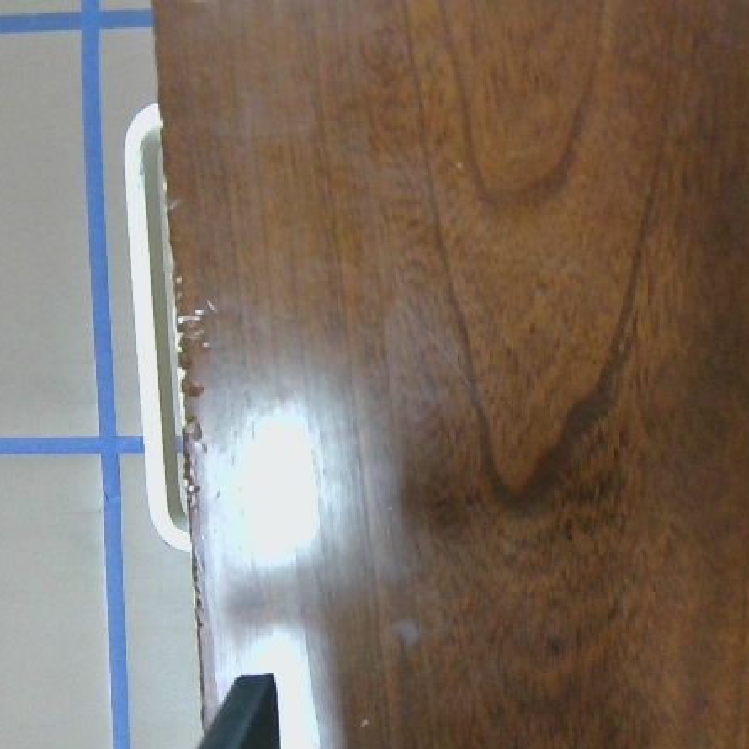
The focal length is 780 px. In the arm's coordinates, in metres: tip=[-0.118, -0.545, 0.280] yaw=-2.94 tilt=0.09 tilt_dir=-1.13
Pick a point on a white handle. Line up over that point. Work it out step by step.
White handle: pixel (145, 185)
Where the gripper would land: (499, 591)
Gap right in the image ≈ -0.125 m
Gap up in the image ≈ 0.138 m
Image right, in the arm's axes = (cos(yaw), sin(yaw)) = (cos(-2.94), sin(-2.94)) = (-0.980, -0.200)
Image up, in the arm's axes = (-sin(yaw), cos(yaw)) = (0.200, -0.980)
Move = gap right * image right + gap up * image up = -0.125 * (-0.980, -0.200) + 0.138 * (0.200, -0.980) = (0.150, -0.110) m
New position = tip + move = (-0.118, -0.545) + (0.150, -0.110) = (0.032, -0.655) m
Length of the move = sqrt(0.150^2 + (-0.110)^2) = 0.186 m
Already lined up (within 0.02 m)? 0.186 >= 0.02, so no
